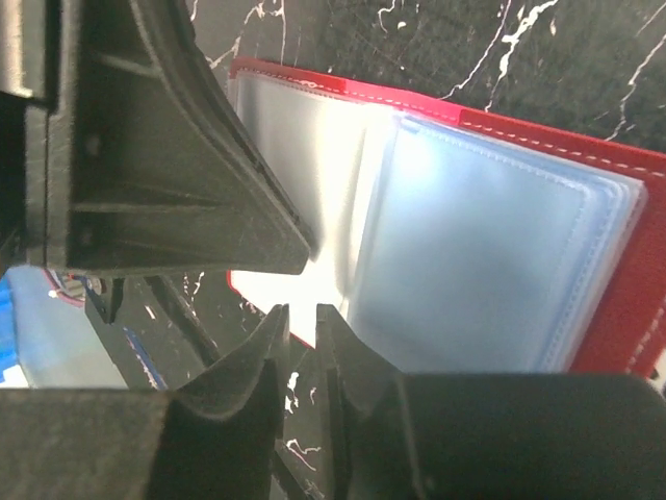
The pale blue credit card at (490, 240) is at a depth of 11.4 centimeters.
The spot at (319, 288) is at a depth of 16.7 centimeters.
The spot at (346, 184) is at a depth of 14.8 centimeters.
